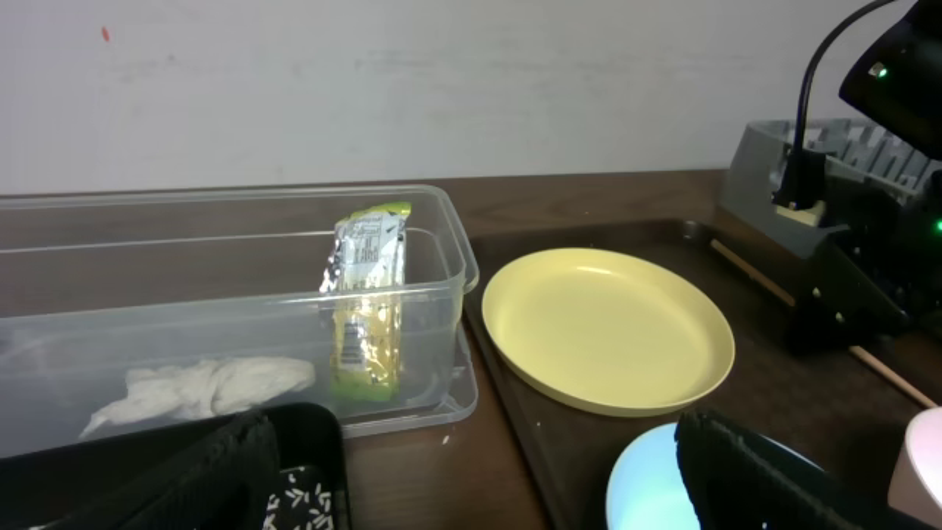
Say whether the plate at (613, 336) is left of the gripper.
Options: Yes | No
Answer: No
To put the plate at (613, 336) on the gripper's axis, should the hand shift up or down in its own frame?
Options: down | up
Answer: down
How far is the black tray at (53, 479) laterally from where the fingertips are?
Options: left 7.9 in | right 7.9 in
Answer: left 7.9 in
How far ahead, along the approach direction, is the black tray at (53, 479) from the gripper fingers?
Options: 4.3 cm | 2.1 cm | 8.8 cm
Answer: 8.8 cm
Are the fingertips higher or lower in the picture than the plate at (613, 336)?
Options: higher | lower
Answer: lower
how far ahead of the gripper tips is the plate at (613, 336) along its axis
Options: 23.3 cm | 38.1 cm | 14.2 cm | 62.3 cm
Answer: 23.3 cm
